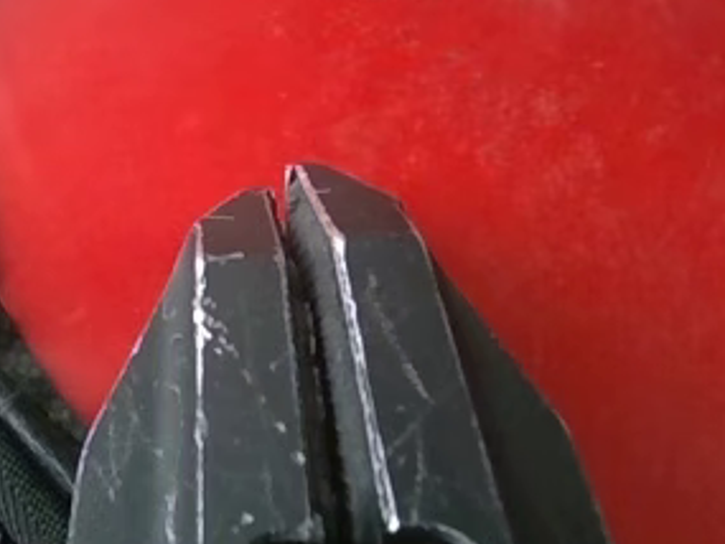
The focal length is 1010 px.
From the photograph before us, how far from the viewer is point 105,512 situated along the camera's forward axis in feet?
0.202

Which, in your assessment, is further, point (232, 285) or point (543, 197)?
point (543, 197)

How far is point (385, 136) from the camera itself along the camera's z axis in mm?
118

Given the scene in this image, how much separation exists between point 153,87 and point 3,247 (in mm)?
27

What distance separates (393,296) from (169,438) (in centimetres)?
1.8

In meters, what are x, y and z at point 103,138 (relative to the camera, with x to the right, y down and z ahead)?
(-0.029, -0.015, 0.110)

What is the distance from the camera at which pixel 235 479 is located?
59 mm

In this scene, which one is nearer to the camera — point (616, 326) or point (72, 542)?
point (72, 542)

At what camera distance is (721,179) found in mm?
129

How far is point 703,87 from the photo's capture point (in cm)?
13.6

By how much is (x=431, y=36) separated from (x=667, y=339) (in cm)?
4.6

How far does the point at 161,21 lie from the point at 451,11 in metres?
0.038

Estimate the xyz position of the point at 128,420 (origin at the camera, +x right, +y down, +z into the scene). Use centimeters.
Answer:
(-1.5, 1.0, 6.6)

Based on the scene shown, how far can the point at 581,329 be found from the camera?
11.3cm

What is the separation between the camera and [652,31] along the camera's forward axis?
14.0 centimetres

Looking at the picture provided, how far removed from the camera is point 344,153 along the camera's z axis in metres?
0.115

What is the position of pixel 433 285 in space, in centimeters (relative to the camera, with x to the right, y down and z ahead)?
(0.5, 0.1, 7.3)

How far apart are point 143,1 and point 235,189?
31 millimetres

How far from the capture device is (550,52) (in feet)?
0.434

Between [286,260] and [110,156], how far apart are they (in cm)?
4.1

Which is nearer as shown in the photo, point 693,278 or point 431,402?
point 431,402
